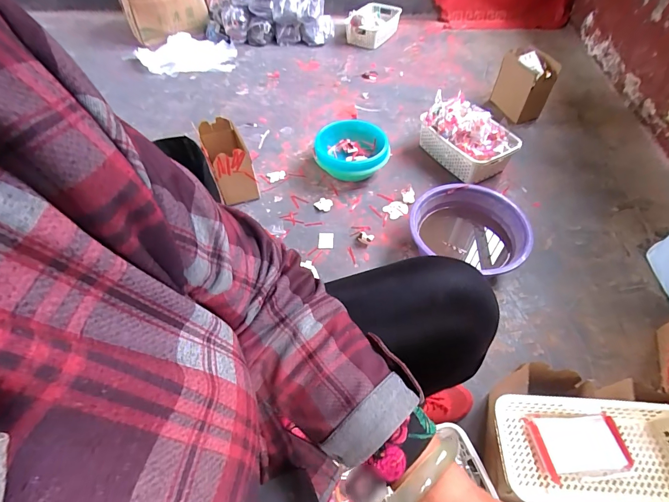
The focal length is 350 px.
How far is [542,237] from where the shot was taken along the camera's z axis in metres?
0.98

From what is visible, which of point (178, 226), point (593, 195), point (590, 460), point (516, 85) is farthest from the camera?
point (516, 85)

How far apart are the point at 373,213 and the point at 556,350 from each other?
0.57 meters

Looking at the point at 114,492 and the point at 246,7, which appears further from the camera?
the point at 246,7

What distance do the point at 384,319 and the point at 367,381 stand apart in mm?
107

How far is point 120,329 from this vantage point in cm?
16.5

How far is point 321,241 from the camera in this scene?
3.250ft

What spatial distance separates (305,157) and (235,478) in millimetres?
1132

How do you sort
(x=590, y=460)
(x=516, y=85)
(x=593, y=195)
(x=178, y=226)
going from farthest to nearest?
(x=516, y=85) → (x=593, y=195) → (x=590, y=460) → (x=178, y=226)

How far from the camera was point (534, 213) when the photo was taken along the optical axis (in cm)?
103.3

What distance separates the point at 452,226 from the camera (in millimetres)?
1010

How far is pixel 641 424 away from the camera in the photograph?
52.4 cm

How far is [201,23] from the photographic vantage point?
2.17 metres

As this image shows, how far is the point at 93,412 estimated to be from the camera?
135 mm

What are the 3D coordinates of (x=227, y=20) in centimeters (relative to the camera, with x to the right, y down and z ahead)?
(-59.3, -127.9, 194.6)

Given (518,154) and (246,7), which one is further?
(246,7)

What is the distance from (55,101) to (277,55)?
197.9cm

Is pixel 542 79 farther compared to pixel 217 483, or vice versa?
pixel 542 79

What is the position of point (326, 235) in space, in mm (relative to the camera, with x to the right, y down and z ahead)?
(-23, -43, 1005)

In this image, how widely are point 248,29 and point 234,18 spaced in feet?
0.58

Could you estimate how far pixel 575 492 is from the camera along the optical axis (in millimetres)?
479

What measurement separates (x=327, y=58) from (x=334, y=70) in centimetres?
11.3

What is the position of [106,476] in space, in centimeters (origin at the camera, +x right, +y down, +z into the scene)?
(-9.0, 8.9, 13.8)
